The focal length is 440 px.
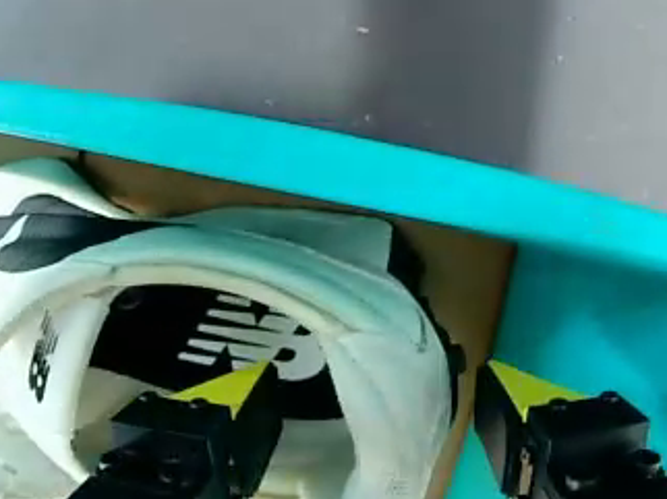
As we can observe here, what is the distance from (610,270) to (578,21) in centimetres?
14.7

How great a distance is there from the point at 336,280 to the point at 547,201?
58 millimetres

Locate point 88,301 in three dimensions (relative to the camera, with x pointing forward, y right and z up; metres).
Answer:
(0.093, -0.059, -0.014)

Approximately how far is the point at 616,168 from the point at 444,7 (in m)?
0.121

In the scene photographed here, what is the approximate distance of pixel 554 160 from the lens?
189 mm

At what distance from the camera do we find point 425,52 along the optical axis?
0.600 ft

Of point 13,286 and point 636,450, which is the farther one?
point 13,286

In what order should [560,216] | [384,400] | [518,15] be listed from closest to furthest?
1. [560,216]
2. [384,400]
3. [518,15]

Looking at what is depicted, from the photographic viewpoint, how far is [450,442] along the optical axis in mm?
203

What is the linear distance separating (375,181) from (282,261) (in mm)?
52

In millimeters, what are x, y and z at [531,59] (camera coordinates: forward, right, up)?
(182, 95, 91)

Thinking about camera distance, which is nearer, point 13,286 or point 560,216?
point 560,216

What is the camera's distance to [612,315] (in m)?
0.109

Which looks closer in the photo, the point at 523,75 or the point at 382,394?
the point at 382,394

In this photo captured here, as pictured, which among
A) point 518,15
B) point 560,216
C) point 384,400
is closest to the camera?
point 560,216

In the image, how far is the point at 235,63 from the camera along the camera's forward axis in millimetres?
185

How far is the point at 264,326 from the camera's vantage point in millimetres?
150

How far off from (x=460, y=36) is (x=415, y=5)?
0.086ft

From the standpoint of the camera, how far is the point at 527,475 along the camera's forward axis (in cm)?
7.5

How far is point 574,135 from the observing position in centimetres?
18.7

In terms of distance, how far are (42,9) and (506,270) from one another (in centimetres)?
28.5

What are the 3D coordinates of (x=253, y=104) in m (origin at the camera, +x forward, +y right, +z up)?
(0.187, -0.037, 0.064)

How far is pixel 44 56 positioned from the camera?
184 mm
